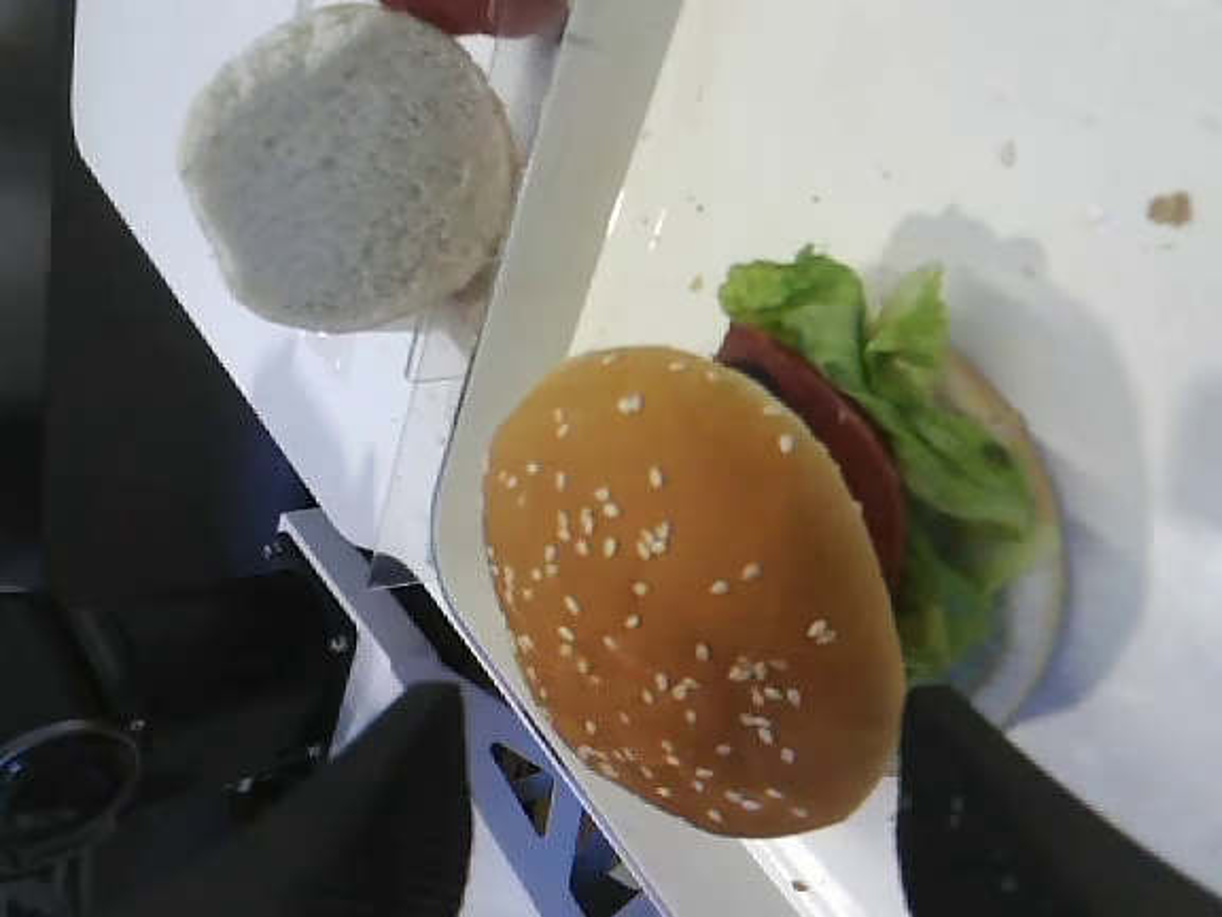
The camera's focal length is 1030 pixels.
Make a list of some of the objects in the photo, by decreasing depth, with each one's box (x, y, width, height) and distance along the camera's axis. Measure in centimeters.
1. white round bun: [180, 4, 338, 327], 27.1 cm
2. bottom burger bun: [942, 350, 125, 376], 18.8 cm
3. green lettuce: [719, 246, 316, 435], 17.1 cm
4. red object: [717, 325, 189, 261], 17.0 cm

